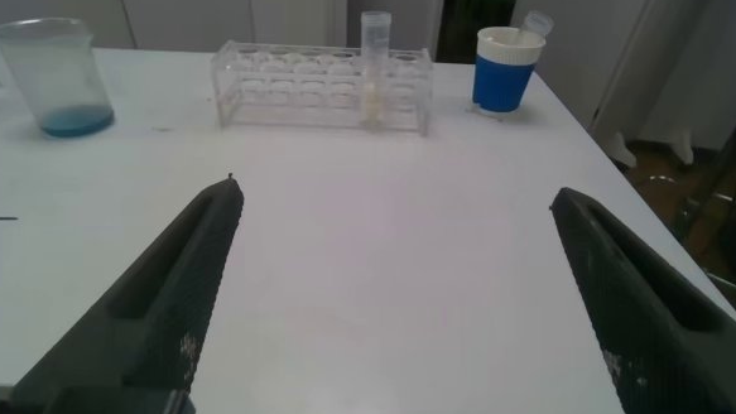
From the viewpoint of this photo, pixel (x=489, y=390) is 23.4 cm away.
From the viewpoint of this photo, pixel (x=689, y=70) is 164.5 cm away.
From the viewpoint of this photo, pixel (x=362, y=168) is 41.0 cm away.
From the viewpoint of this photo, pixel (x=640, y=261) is 9.3 cm away.
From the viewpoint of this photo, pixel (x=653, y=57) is 151.2 cm away.
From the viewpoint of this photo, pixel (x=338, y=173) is 40.2 cm away.
